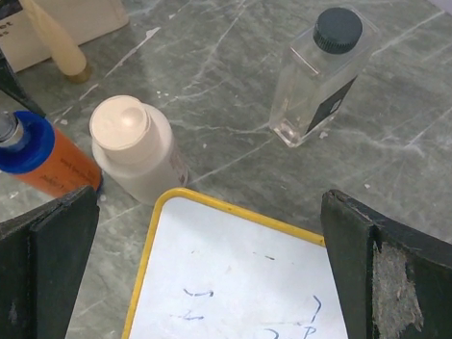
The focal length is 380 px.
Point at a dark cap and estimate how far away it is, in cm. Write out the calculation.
Position in the image: (337, 32)
Endpoints: (327, 51), (347, 9)
Apparent span = sqrt((347 - 327)**2 + (51 - 9)**2) = 47 px
True span ~ 3.7 cm
Distance = focal length * true span / apparent span = 380 * 3.7 / 47 = 29.9 cm
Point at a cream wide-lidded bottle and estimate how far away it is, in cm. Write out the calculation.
Position in the image: (136, 151)
Endpoints: (101, 169), (171, 127)
Apparent span = sqrt((171 - 101)**2 + (169 - 127)**2) = 82 px
True span ~ 6.8 cm
Distance = focal length * true span / apparent span = 380 * 6.8 / 82 = 31.5 cm
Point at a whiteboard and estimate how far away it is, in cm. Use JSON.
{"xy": [238, 305], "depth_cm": 29.5}
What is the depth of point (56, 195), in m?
0.38
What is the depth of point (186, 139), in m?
0.45
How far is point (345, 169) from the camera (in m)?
0.43
